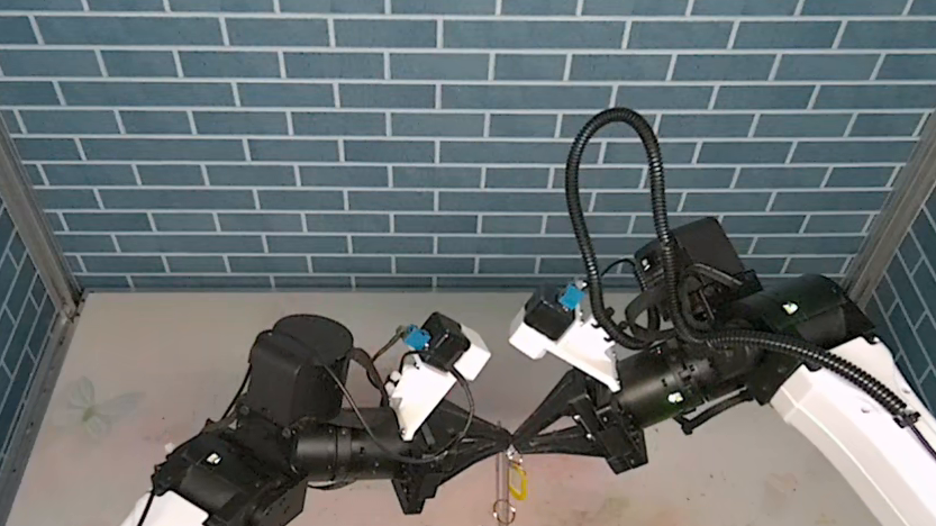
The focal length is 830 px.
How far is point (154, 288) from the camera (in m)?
1.27
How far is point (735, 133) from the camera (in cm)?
106.6
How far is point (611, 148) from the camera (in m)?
1.07
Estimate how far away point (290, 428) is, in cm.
56.2
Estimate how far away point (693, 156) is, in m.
1.09
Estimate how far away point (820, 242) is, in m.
1.21
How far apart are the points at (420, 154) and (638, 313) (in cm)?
55.2
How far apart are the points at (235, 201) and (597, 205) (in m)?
0.50
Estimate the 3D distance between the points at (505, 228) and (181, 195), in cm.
45.2
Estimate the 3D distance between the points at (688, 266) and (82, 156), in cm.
83.5
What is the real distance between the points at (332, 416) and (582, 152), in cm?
26.9
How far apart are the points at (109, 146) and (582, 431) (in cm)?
75.9
